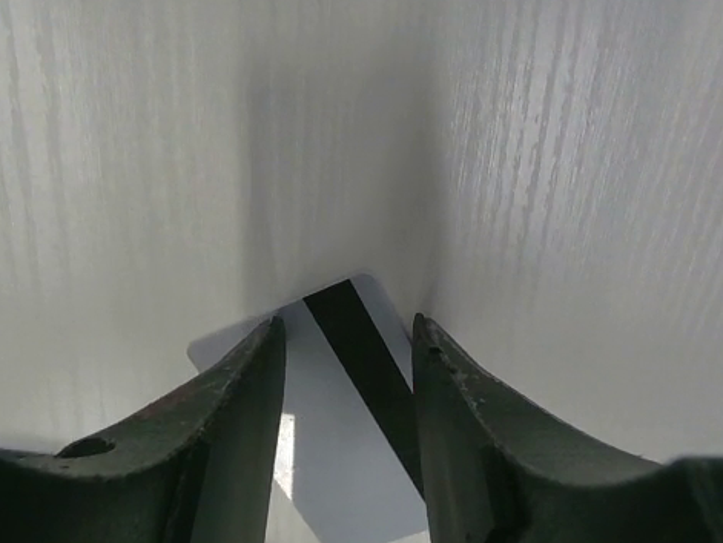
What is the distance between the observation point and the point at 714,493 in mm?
33

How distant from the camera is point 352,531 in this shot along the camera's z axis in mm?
182

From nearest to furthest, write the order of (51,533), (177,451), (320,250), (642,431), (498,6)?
(51,533) → (177,451) → (498,6) → (320,250) → (642,431)

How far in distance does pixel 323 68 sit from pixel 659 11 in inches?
2.68

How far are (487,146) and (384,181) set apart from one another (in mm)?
24

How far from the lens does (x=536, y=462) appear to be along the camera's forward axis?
0.219ft

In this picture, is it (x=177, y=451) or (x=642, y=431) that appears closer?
(x=177, y=451)

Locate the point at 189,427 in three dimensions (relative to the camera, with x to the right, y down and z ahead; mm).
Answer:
(-23, 21, 82)

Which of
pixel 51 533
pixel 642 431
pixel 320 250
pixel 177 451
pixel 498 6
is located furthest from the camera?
pixel 642 431

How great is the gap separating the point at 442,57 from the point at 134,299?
0.306 feet

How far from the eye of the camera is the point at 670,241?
13.8 cm

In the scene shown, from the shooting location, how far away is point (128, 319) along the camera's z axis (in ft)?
0.498

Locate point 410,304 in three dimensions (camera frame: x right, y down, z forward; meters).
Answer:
(0.012, 0.008, 0.147)

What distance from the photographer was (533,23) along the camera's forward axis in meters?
0.118

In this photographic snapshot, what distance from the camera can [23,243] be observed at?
0.470 ft

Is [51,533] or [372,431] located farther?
[372,431]

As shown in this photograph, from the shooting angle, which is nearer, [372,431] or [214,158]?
[214,158]

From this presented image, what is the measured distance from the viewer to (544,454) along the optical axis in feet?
0.236

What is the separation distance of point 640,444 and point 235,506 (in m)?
0.122

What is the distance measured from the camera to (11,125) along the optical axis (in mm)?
131

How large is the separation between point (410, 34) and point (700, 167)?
7.0 centimetres

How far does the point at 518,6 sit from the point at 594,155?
0.118 ft

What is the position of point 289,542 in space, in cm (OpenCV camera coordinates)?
(-2.2, 8.2, 18.4)
